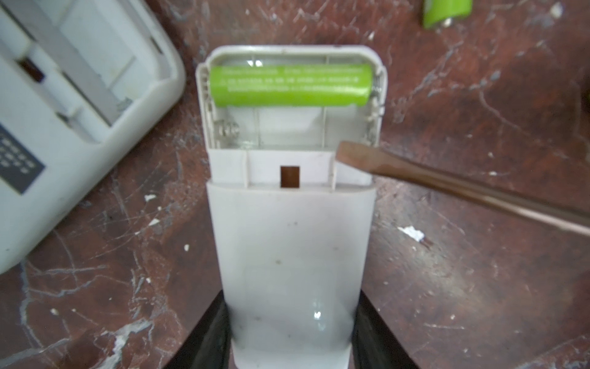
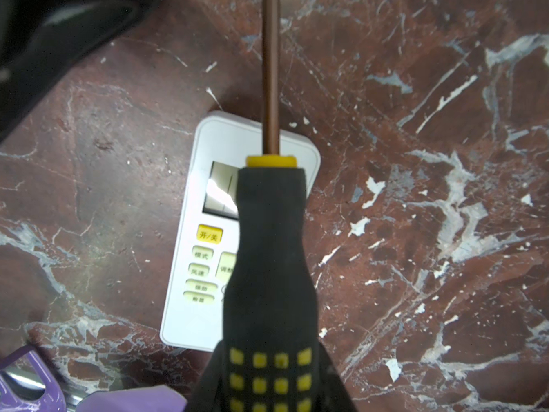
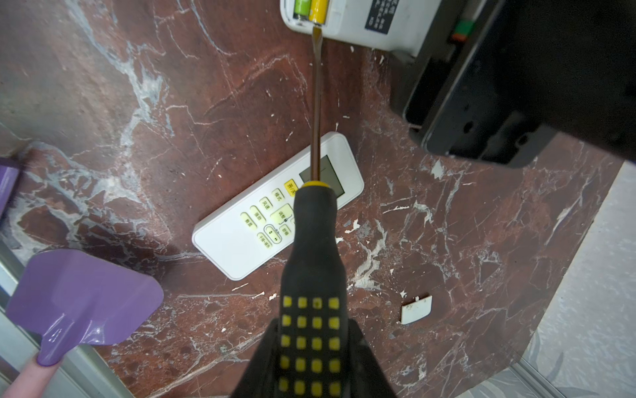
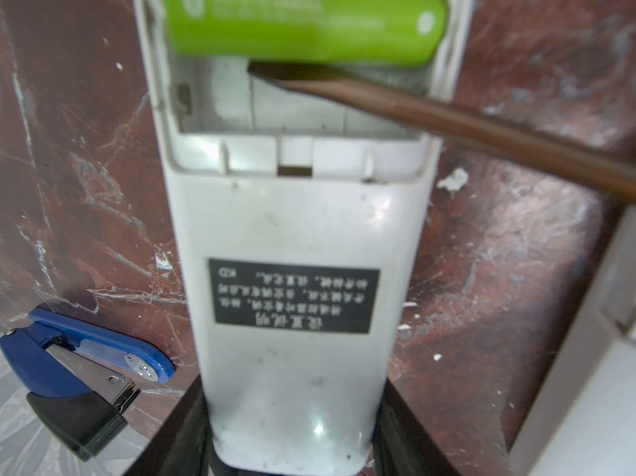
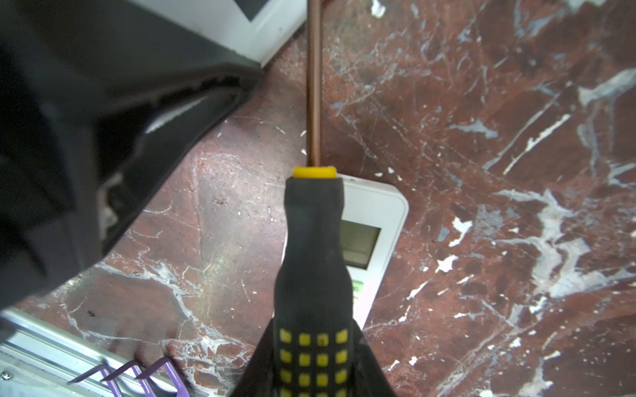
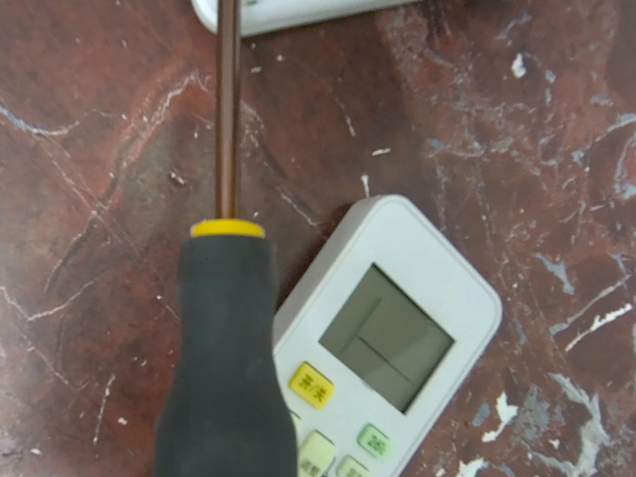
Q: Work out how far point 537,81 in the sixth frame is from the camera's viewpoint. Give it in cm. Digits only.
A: 16.9
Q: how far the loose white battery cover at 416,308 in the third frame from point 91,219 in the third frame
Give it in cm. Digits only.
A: 35.7
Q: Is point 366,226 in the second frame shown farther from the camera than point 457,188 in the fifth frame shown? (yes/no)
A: Yes.
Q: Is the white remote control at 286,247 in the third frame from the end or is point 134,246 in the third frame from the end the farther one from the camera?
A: point 134,246 in the third frame from the end
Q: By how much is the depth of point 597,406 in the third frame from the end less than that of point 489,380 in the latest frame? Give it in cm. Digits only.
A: 9.6
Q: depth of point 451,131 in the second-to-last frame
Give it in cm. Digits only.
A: 10.5
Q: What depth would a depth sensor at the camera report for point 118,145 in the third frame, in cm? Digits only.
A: 13.7
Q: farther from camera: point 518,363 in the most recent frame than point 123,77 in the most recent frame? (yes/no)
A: Yes.
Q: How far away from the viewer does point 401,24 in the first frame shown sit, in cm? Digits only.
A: 6.1
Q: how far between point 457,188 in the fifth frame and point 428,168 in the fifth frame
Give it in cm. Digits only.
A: 1.9
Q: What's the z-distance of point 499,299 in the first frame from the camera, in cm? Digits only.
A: 9.1
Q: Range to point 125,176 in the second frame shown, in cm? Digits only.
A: 13.3
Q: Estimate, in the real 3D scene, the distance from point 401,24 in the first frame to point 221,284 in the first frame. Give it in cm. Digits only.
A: 11.8
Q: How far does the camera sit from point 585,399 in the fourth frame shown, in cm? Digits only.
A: 7.4
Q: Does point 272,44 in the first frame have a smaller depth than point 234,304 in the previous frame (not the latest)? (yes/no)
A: Yes.
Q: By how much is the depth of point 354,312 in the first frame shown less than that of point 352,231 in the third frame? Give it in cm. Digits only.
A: 14.3
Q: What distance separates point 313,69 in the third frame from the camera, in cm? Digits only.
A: 15.3
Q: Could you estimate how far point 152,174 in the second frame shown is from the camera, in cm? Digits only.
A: 13.4
